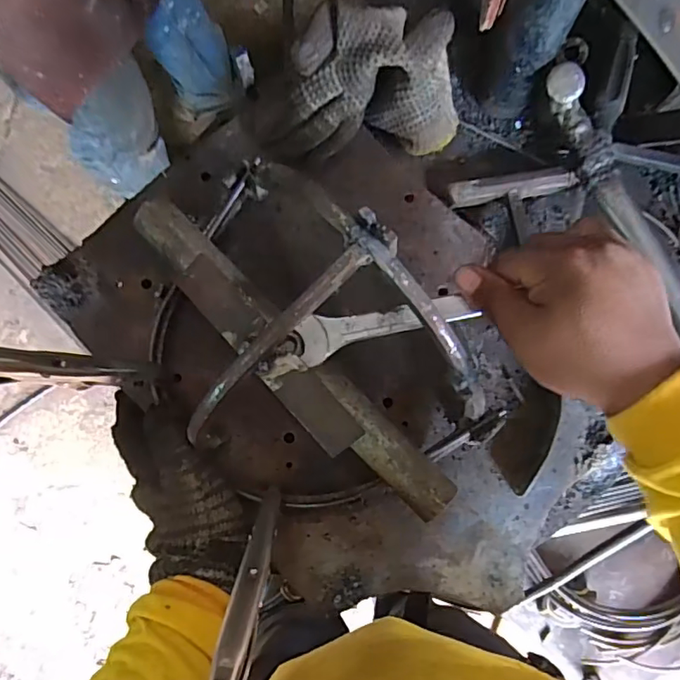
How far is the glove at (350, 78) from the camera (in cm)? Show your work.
Opposite edges: (258, 125), (458, 125)
True size ~ 14.9 cm
Apparent size = 458 - 258 = 200 px
Focal length ~ 550 px
Distance from the camera = focal length * true size / apparent size = 550 * 14.9 / 200 = 41.0 cm
